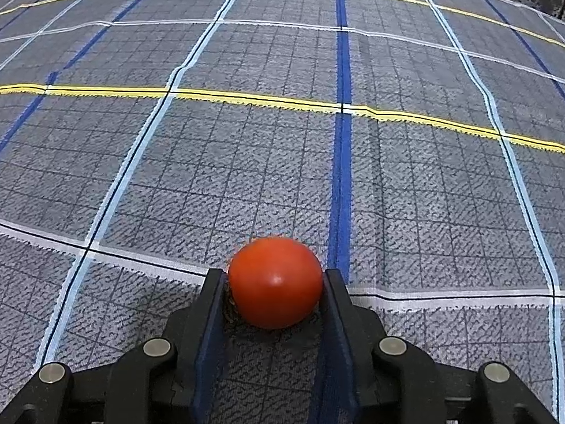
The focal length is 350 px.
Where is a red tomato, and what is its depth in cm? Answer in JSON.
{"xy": [276, 275], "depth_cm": 10.2}
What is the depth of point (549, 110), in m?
0.206
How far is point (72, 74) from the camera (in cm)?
22.6
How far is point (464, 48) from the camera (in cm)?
25.4
